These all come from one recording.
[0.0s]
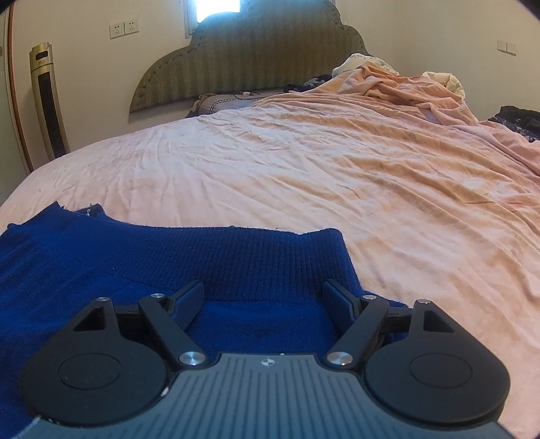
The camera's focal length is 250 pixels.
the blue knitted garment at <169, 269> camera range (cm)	13.9
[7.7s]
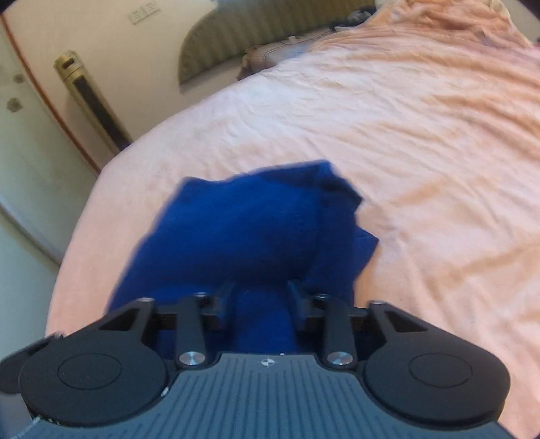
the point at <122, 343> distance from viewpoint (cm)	5.5
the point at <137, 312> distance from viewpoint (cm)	7.6
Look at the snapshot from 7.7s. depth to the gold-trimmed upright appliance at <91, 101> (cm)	89.3
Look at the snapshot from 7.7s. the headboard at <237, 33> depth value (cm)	112.0
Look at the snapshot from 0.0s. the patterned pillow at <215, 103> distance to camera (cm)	106.5
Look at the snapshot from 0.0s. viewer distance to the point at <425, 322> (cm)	7.4
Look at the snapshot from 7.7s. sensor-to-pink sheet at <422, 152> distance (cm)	23.7
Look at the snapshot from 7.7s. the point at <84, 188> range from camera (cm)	115.0
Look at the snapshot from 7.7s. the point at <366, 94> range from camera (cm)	35.9
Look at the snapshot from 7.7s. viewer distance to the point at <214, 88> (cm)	131.4
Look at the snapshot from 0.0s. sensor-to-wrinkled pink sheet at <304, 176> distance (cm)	28.9
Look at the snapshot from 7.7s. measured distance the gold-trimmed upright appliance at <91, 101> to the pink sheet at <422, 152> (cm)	134.6
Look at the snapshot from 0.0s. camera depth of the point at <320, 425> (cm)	3.5
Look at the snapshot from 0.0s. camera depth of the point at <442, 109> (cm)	53.7
